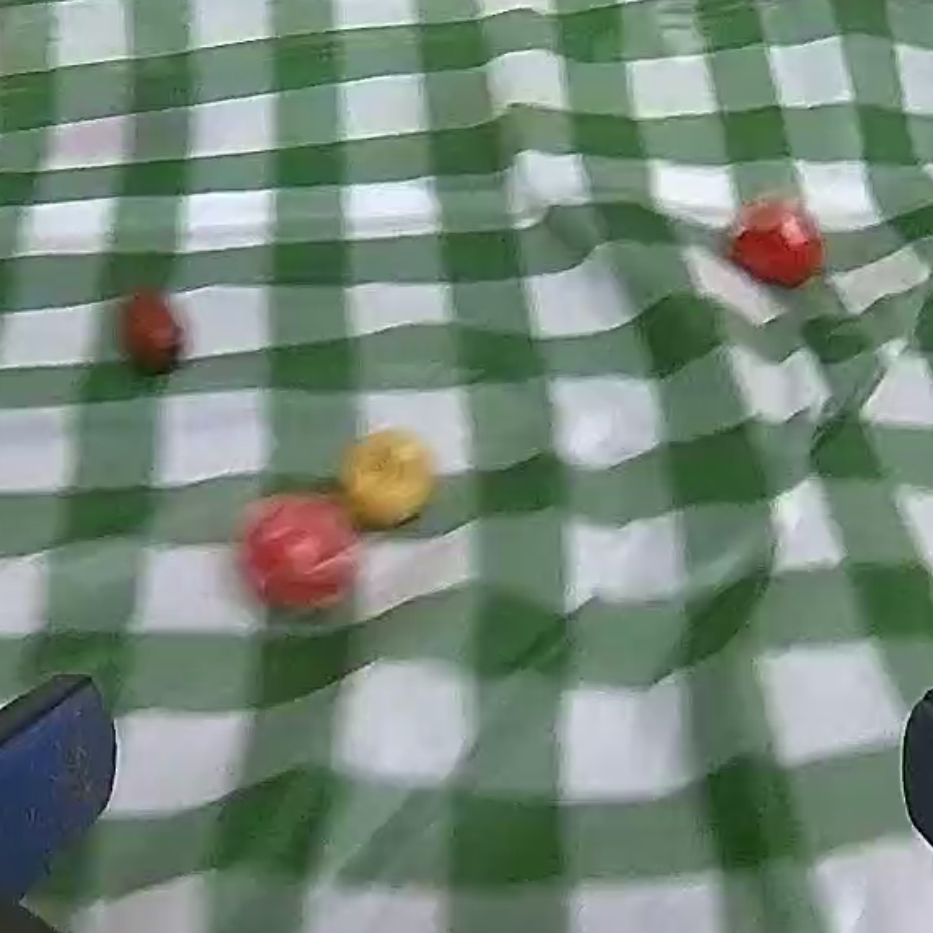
Looking at this photo, what's the depth of the small red fruit at column 298, row 547?
1. 31.2 cm
2. 63.5 cm
Answer: 1. 31.2 cm
Is the small red fruit at column 298, row 547 small enough across to fit a 7 cm opening?
1. No
2. Yes
Answer: 2. Yes
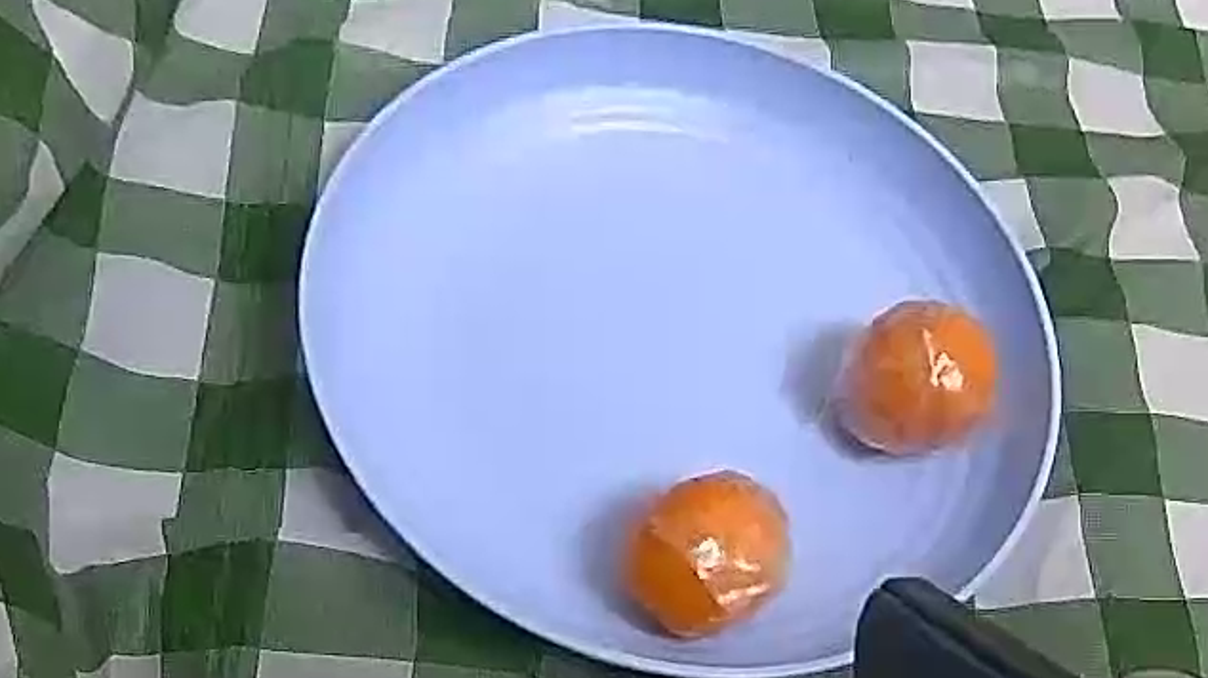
Looking at this photo, what's the depth of the blue plate at column 599, row 267?
1. 38.5 cm
2. 60.4 cm
3. 94.6 cm
4. 24.6 cm
Answer: 1. 38.5 cm
Is the blue plate at column 599, row 267 small enough across to fit a 40 cm opening?
1. Yes
2. No
Answer: 1. Yes
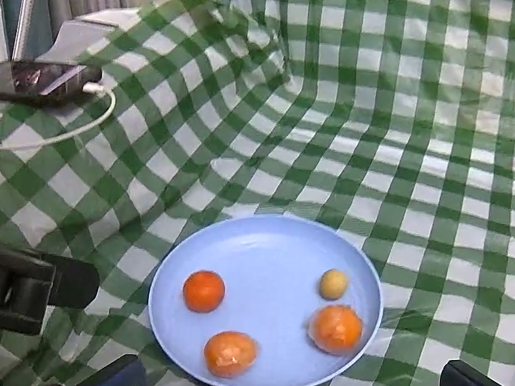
Looking at this photo, what's the depth of the blue plate at column 268, row 261?
1. 43.9 cm
2. 195.2 cm
3. 411.6 cm
4. 92.6 cm
Answer: 1. 43.9 cm
Is the orange at column 201, row 288 small enough across to fit a 5 cm opening?
1. No
2. Yes
Answer: 2. Yes
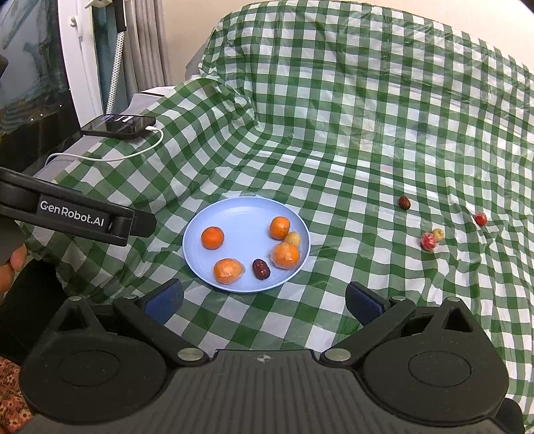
Looking at this photo, what's the depth of the small red fruit at column 429, row 241?
1. 77.3 cm
2. 38.5 cm
Answer: 2. 38.5 cm
